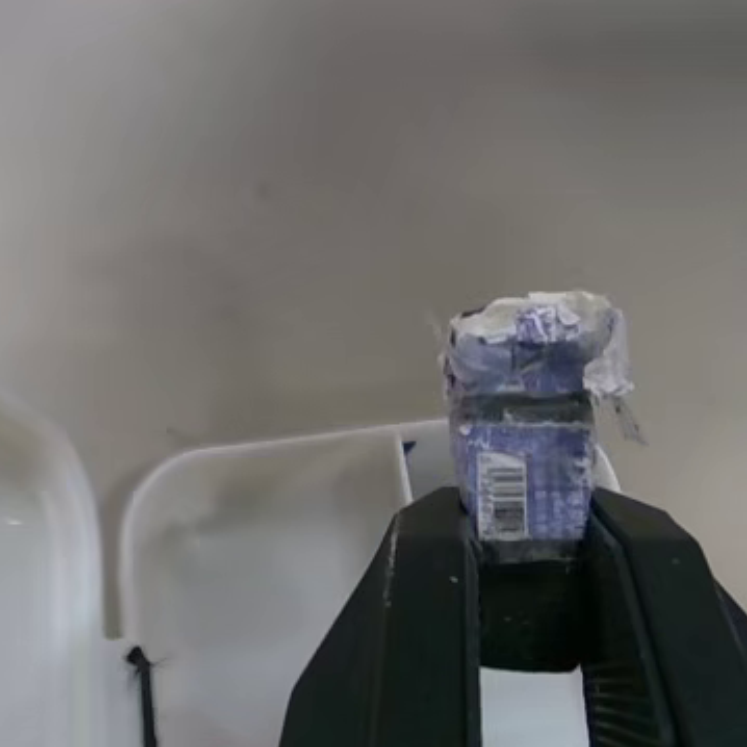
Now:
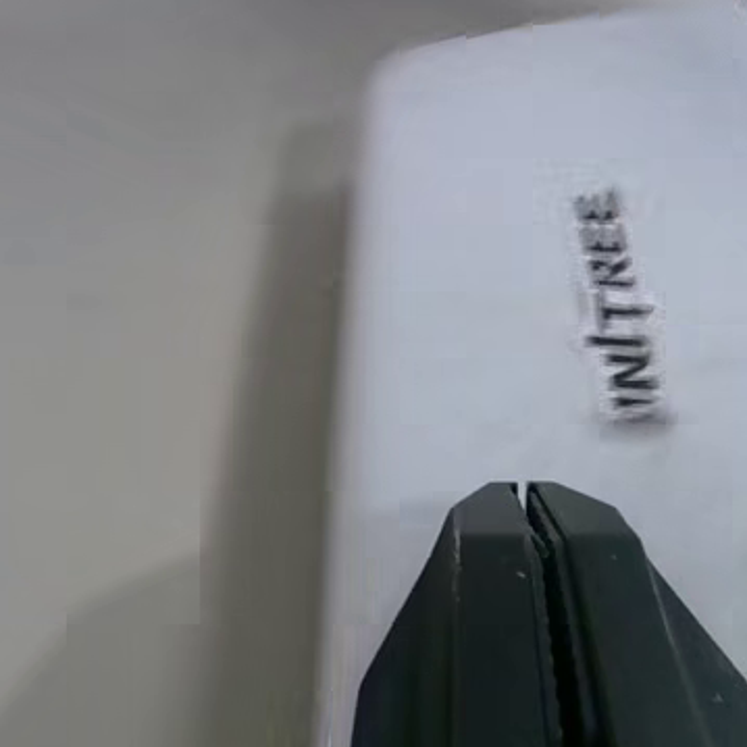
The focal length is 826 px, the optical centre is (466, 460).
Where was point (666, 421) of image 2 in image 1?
out of view
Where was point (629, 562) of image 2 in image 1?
on the gripper
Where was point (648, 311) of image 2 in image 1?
out of view
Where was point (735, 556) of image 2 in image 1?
out of view
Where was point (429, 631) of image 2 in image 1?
on the gripper
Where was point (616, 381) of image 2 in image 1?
out of view
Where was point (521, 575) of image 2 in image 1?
on the gripper
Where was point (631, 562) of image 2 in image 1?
on the gripper
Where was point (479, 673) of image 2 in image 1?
on the gripper
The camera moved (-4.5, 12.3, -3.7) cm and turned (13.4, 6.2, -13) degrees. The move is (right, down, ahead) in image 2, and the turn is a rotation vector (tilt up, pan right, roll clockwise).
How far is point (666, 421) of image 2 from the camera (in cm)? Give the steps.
Same point in image 1: out of view, so can't triangulate
Estimated depth ~ 10.4 cm
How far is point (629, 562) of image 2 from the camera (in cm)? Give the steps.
Same point in image 1: it moves with the camera, so can't triangulate
Estimated depth ~ 7.3 cm
